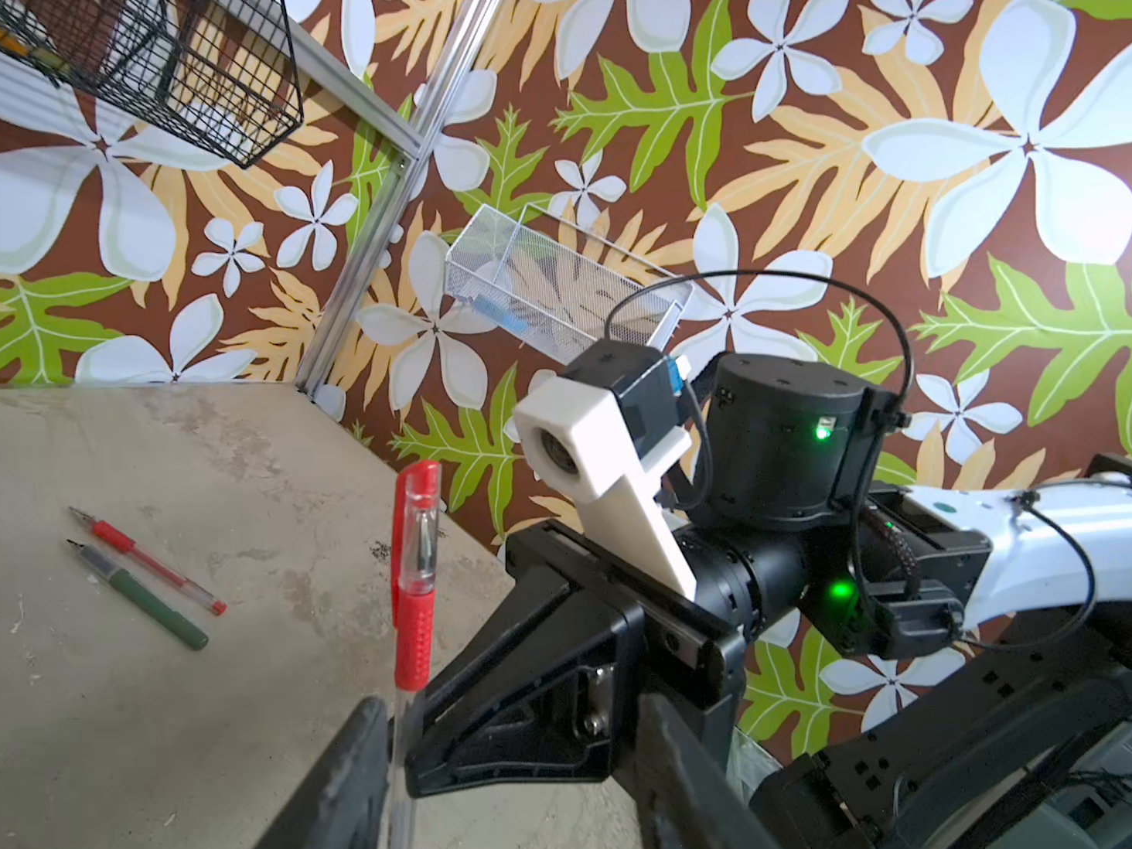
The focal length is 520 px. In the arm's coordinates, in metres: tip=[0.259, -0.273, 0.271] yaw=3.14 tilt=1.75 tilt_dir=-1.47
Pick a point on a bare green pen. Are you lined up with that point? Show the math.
Bare green pen: at (94, 557)
Where the gripper would land, going straight down: below the image
Offset right in the image ~ -0.206 m
Offset up in the image ~ 0.259 m
Image right, in the arm's axes = (cos(yaw), sin(yaw)) = (cos(3.14), sin(3.14)) = (-1.000, 0.002)
Image up, in the arm's axes = (-sin(yaw), cos(yaw)) = (-0.002, -1.000)
Move = offset right * image right + offset up * image up = -0.206 * (-1.000, 0.002) + 0.259 * (-0.002, -1.000) = (0.205, -0.259) m
Target = tip + move = (0.259, -0.273) + (0.205, -0.259) = (0.464, -0.532) m
Length of the move = sqrt(0.205**2 + (-0.259)**2) = 0.330 m
Lined up (within 0.02 m)? 0.330 >= 0.02, so no
